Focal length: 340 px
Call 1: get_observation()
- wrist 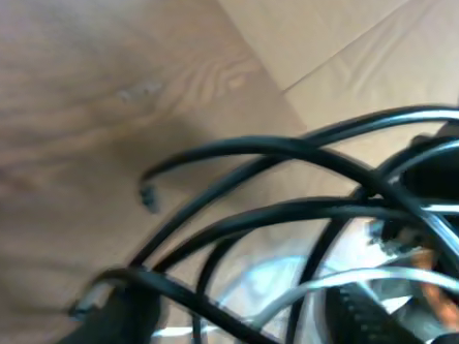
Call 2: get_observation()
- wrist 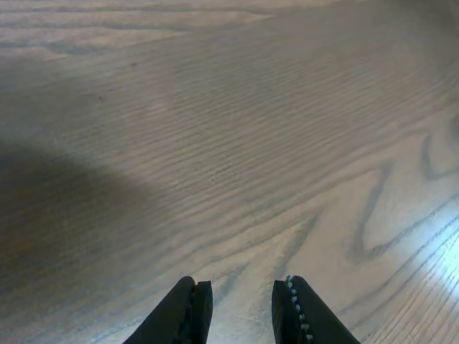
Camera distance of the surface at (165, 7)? 28.0 centimetres
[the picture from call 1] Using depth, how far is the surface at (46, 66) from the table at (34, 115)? 5.9 centimetres
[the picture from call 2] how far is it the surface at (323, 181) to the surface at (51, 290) 20.8 centimetres
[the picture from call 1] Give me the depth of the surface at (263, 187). 50.2 centimetres
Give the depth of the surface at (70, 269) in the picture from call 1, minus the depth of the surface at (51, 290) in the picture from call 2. 4.9 centimetres
